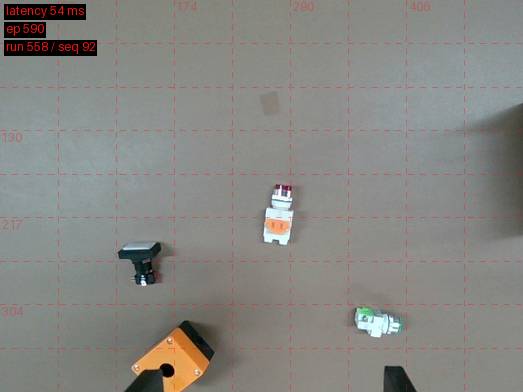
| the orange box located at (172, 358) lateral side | Left. |
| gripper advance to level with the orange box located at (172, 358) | 33.8 cm. |
